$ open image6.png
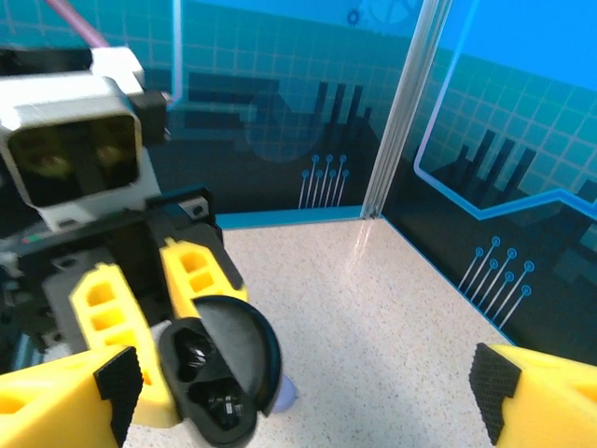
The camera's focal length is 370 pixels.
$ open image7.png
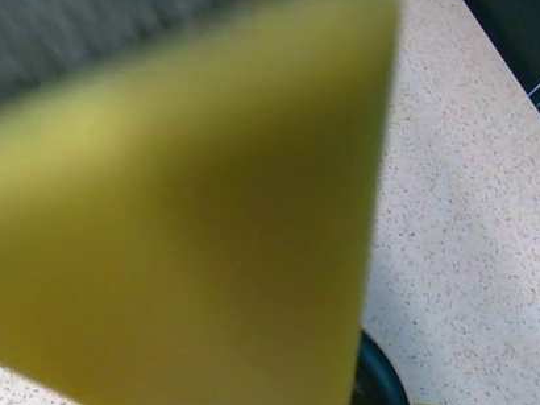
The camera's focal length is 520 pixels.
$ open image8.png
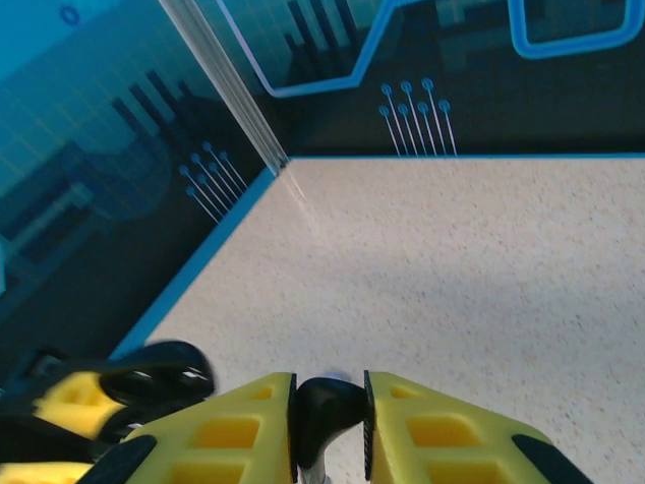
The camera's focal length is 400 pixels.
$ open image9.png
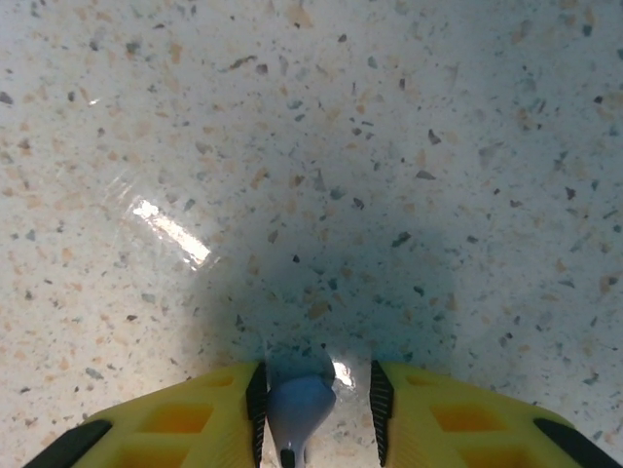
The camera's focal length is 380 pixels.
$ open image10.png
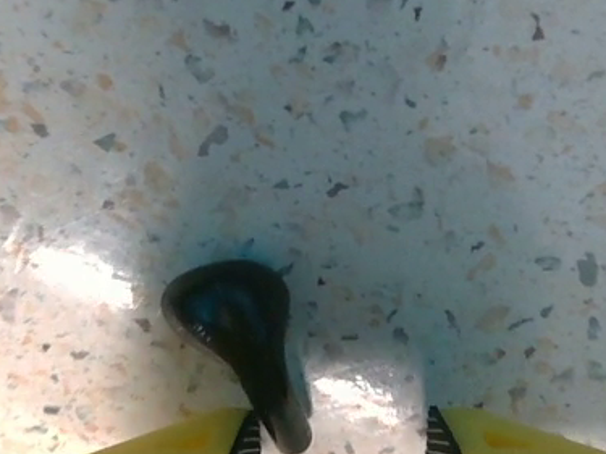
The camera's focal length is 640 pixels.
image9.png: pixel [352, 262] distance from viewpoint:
8.4 cm
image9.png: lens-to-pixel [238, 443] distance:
6.6 cm
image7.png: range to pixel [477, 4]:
72.1 cm
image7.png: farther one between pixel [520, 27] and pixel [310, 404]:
pixel [520, 27]
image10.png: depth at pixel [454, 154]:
8.2 cm
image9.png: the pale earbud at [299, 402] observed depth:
8.5 cm
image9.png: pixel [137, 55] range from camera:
7.3 cm
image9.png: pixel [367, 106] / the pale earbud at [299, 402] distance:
6.5 cm
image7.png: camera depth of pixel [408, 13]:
63.2 cm
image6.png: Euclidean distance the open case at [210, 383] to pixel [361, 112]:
79.8 cm
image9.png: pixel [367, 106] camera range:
7.4 cm
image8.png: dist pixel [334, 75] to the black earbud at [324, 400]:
69.8 cm
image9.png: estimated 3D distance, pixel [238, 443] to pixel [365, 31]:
7.7 cm
